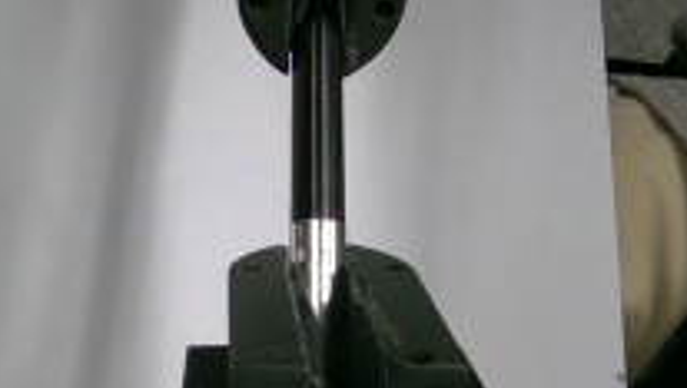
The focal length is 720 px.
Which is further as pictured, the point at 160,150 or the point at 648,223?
the point at 648,223

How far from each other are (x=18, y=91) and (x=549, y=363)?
0.182 metres

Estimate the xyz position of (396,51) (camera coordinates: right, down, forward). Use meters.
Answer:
(0.016, -0.046, 0.247)

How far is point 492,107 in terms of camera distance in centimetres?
24.7

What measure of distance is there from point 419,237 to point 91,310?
101mm

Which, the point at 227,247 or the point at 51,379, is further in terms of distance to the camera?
the point at 227,247

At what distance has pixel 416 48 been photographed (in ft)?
0.817

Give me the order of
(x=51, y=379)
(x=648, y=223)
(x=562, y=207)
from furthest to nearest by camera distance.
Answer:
(x=648, y=223) → (x=562, y=207) → (x=51, y=379)

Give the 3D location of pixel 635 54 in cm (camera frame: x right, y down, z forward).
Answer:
(40.5, -19.3, 109.5)

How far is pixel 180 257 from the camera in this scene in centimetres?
21.0

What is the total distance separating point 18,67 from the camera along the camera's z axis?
8.65 inches

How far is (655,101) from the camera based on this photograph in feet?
1.244

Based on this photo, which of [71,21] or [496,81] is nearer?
[71,21]

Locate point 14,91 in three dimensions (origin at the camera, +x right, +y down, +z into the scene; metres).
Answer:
(-0.102, -0.032, 0.217)

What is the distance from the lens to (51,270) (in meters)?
0.201

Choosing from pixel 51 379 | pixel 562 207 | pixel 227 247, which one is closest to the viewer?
pixel 51 379

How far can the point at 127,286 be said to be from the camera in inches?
8.03

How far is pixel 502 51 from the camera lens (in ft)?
0.835

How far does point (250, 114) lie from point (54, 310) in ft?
0.280

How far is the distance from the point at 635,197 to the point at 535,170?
139 mm

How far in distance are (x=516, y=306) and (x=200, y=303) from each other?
9.6cm

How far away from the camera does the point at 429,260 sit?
225 millimetres

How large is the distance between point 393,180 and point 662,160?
0.631 feet
